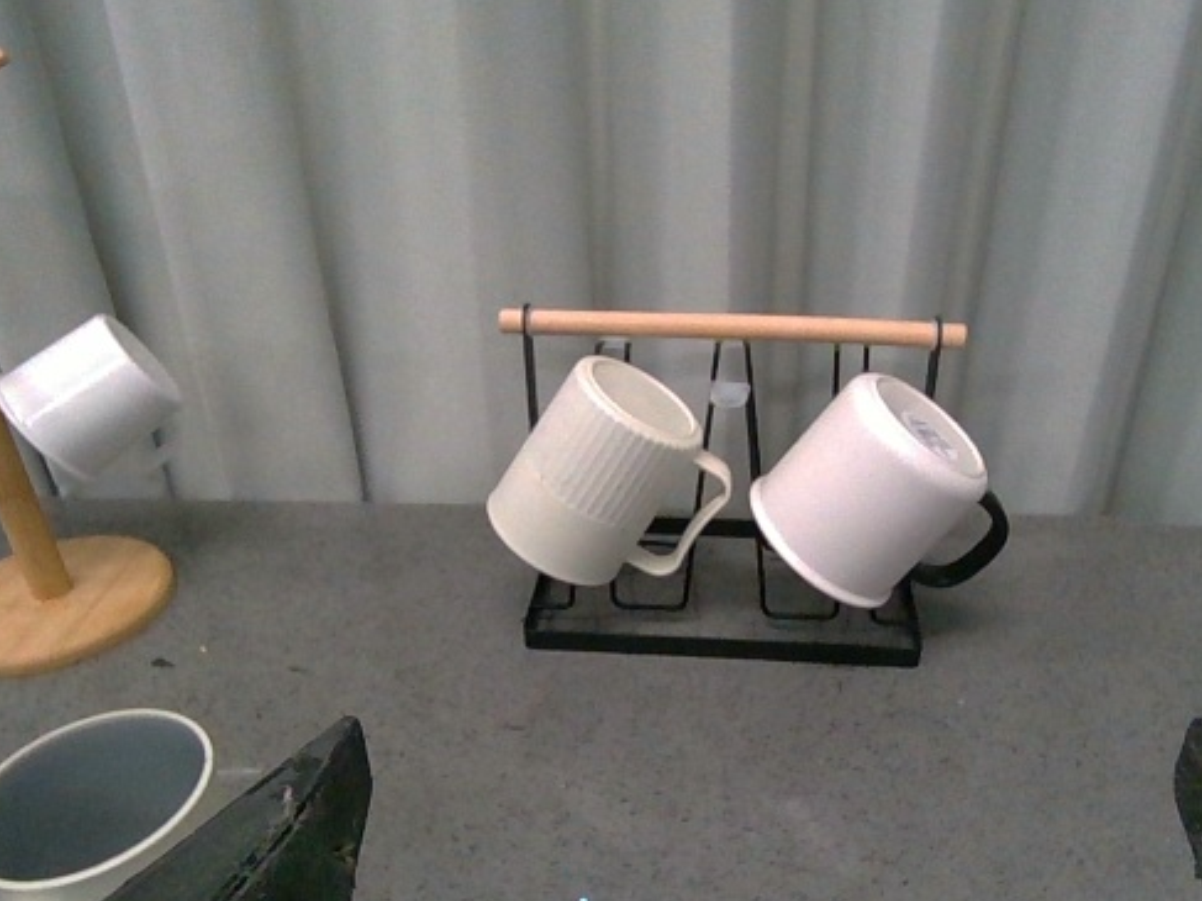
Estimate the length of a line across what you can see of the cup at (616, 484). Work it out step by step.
Physical size ≈ 11.2 cm
Endpoints: (556, 576), (675, 397)
Apparent size = √((675 − 556)² + (576 − 397)²) = 215 px
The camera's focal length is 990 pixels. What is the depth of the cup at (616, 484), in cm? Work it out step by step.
Depth = focal length × physical size ÷ apparent size = 990 × 11.2 ÷ 215 = 51.6 cm
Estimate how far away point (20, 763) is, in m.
0.351
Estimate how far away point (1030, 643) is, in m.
0.570
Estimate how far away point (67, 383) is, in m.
0.522
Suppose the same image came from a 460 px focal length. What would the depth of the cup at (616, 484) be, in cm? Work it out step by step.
Depth = focal length × physical size ÷ apparent size = 460 × 11.2 ÷ 215 = 24.0 cm
